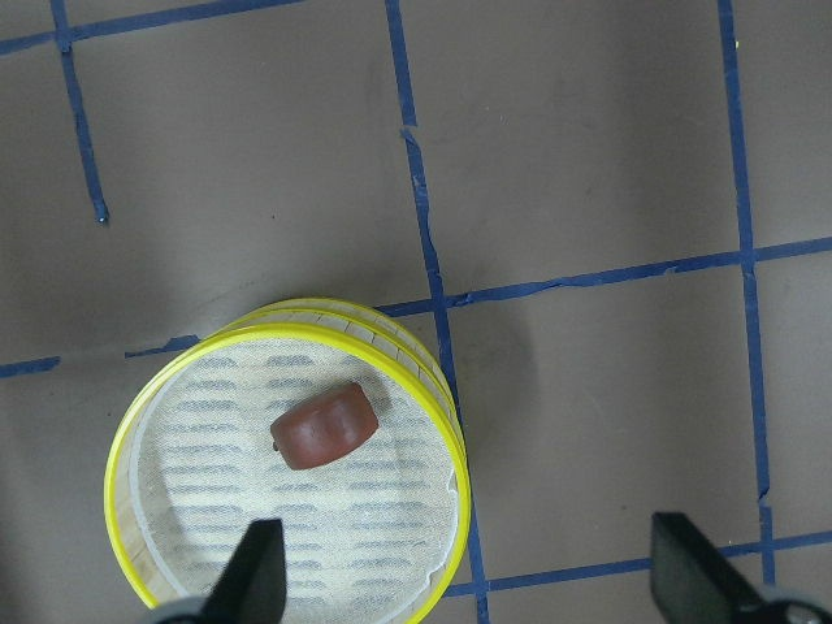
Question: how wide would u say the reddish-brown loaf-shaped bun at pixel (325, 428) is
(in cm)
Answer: ~4.0 centimetres

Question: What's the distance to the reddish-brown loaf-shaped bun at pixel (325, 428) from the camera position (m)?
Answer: ~0.363 metres

